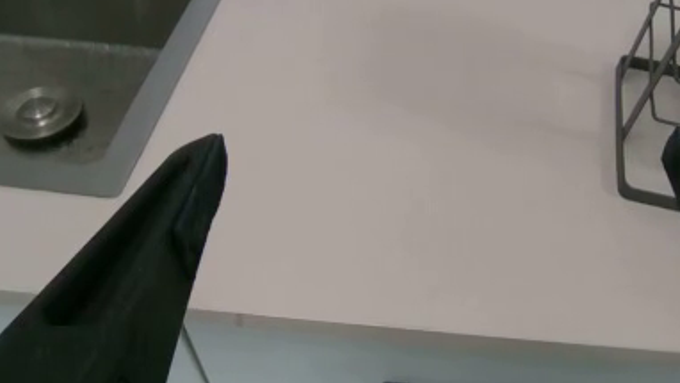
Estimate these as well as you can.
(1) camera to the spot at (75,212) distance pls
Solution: 37.1 cm
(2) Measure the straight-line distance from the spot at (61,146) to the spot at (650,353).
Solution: 60.3 cm
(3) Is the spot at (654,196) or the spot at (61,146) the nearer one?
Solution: The spot at (654,196)
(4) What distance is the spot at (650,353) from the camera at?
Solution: 30.1 cm
